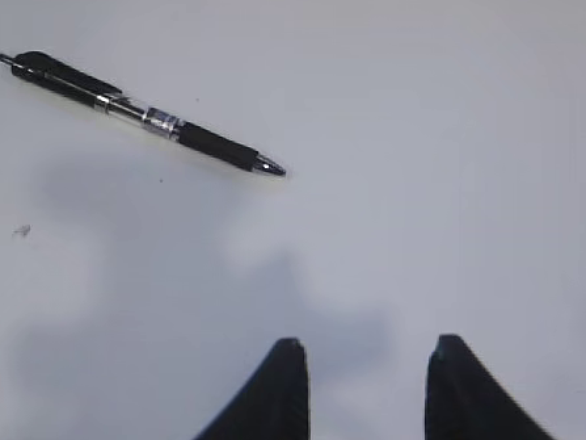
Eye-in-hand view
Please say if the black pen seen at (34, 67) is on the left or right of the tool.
left

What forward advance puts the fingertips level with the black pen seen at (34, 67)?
around 21.7cm

